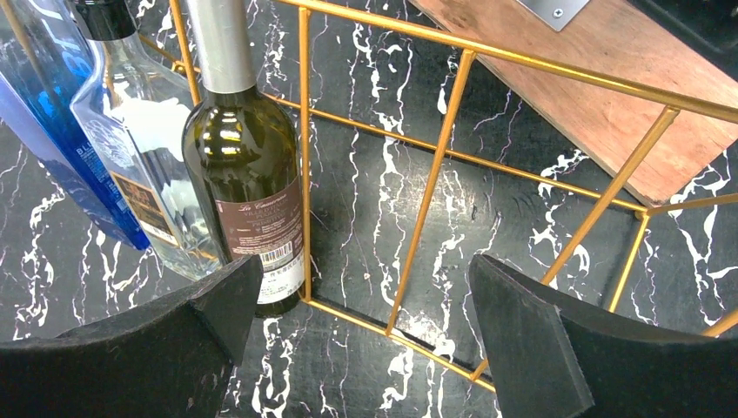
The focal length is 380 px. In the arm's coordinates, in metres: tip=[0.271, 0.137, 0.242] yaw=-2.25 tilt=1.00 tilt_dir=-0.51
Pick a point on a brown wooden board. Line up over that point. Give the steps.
Brown wooden board: at (613, 43)
Spot straight below the gripper: (415, 253)
Error right in the image ≈ 0.180 m
Error up in the image ≈ 0.186 m
Image right, in the arm's axes = (cos(yaw), sin(yaw)) = (cos(-2.25), sin(-2.25)) = (-0.628, -0.778)
Image up, in the arm's axes = (-sin(yaw), cos(yaw)) = (0.778, -0.628)
Move = error right × image right + error up × image up = 0.180 × (-0.628, -0.778) + 0.186 × (0.778, -0.628) = (0.032, -0.257) m
Goal = tip + move = (0.271, 0.137) + (0.032, -0.257) = (0.303, -0.120) m
Length of the move = √(0.032² + (-0.257)²) = 0.259 m
Already lined up (within 0.02 m)? 0.259 ≥ 0.02, so no
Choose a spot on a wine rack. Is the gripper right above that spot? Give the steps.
Wine rack: at (674, 102)
Spot straight below the gripper: (415, 253)
Error right in the image ≈ 0.127 m
Error up in the image ≈ 0.060 m
Image right, in the arm's axes = (cos(yaw), sin(yaw)) = (cos(-2.25), sin(-2.25)) = (-0.628, -0.778)
Image up, in the arm's axes = (-sin(yaw), cos(yaw)) = (0.778, -0.628)
Move = error right × image right + error up × image up = 0.127 × (-0.628, -0.778) + 0.060 × (0.778, -0.628) = (-0.033, -0.136) m
Goal = tip + move = (0.271, 0.137) + (-0.033, -0.136) = (0.238, 0.001) m
Length of the move = √((-0.033)² + (-0.136)²) = 0.140 m
Lined up (within 0.02 m)? 0.140 ≥ 0.02, so no
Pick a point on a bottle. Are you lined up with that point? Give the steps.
Bottle: at (239, 138)
Spot straight below the gripper: (415, 253)
Error right in the image ≈ -0.081 m
Error up in the image ≈ 0.068 m
Image right, in the arm's axes = (cos(yaw), sin(yaw)) = (cos(-2.25), sin(-2.25)) = (-0.628, -0.778)
Image up, in the arm's axes = (-sin(yaw), cos(yaw)) = (0.778, -0.628)
Move = error right × image right + error up × image up = -0.081 × (-0.628, -0.778) + 0.068 × (0.778, -0.628) = (0.104, 0.020) m
Goal = tip + move = (0.271, 0.137) + (0.104, 0.020) = (0.375, 0.157) m
Length of the move = √(0.104² + 0.020²) = 0.106 m
Lined up (within 0.02 m)? 0.106 ≥ 0.02, so no
